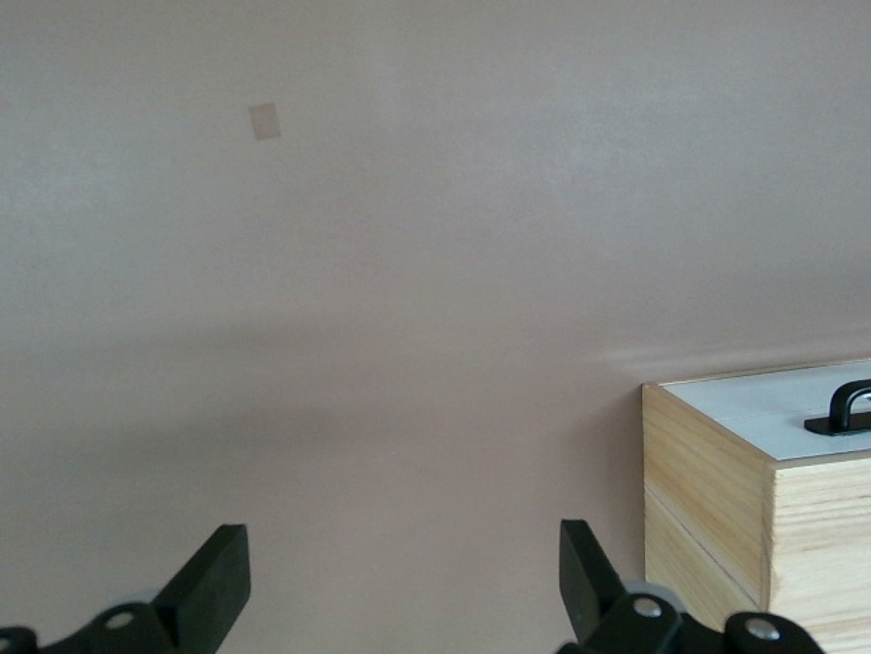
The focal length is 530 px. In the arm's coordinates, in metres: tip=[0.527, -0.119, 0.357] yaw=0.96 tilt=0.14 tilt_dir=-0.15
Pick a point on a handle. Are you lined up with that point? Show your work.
Handle: at (841, 423)
Spot straight below the gripper: (406, 319)
Error right in the image ~ 0.328 m
Error up in the image ~ -0.059 m
Image right, in the arm's axes = (cos(yaw), sin(yaw)) = (cos(0.96), sin(0.96)) = (0.574, 0.819)
Image up, in the arm's axes = (-sin(yaw), cos(yaw)) = (-0.819, 0.574)
Move = error right * image right + error up * image up = 0.328 * (0.574, 0.819) + (-0.059) * (-0.819, 0.574) = (0.237, 0.235) m
Goal = tip + move = (0.527, -0.119) + (0.237, 0.235) = (0.764, 0.116) m
Length of the move = sqrt(0.237**2 + 0.235**2) = 0.334 m
Lined up (within 0.02 m)? 0.334 >= 0.02, so no
